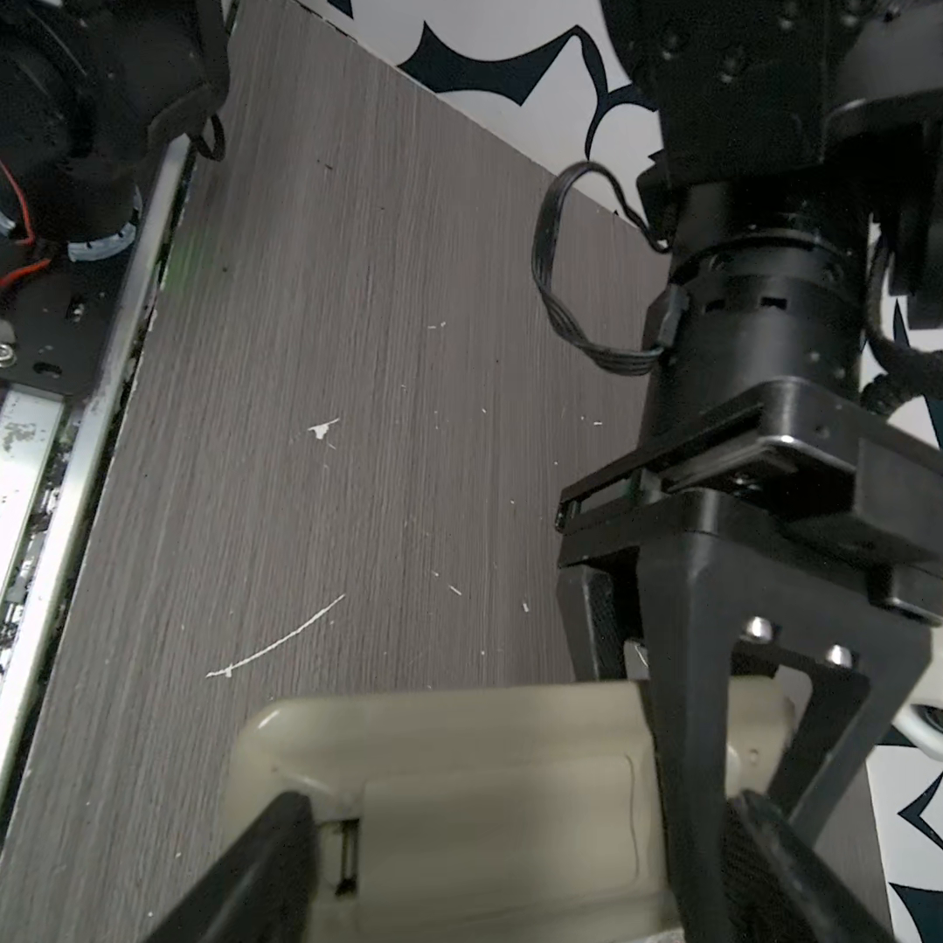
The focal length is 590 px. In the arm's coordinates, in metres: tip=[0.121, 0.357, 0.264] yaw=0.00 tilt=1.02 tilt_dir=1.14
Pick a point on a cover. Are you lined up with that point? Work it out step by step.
Cover: pixel (501, 826)
Going straight down, the gripper lands at: (460, 814)
Error right in the image: about 0.009 m
Error up in the image: about -0.002 m
Image right, in the arm's axes = (cos(yaw), sin(yaw)) = (cos(0.00), sin(0.00)) = (1.000, 0.000)
Image up, in the arm's axes = (-sin(yaw), cos(yaw)) = (0.000, 1.000)
Move = error right * image right + error up * image up = 0.009 * (1.000, 0.000) + (-0.002) * (0.000, 1.000) = (0.009, -0.002) m
Target = tip + move = (0.121, 0.357) + (0.009, -0.002) = (0.130, 0.355) m
Length of the move = sqrt(0.009^2 + (-0.002)^2) = 0.009 m
Lined up (within 0.02 m)? 0.009 < 0.02, so yes
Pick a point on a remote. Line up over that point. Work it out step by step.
Remote: pixel (447, 743)
Going straight down, the gripper lands at: (460, 814)
Error right in the image: about -0.002 m
Error up in the image: about 0.011 m
Image right, in the arm's axes = (cos(yaw), sin(yaw)) = (cos(0.00), sin(0.00)) = (1.000, 0.000)
Image up, in the arm's axes = (-sin(yaw), cos(yaw)) = (0.000, 1.000)
Move = error right * image right + error up * image up = -0.002 * (1.000, 0.000) + 0.011 * (0.000, 1.000) = (-0.002, 0.011) m
Target = tip + move = (0.121, 0.357) + (-0.002, 0.011) = (0.119, 0.368) m
Length of the move = sqrt((-0.002)^2 + 0.011^2) = 0.011 m
Already lined up (within 0.02 m)? 0.011 < 0.02, so yes
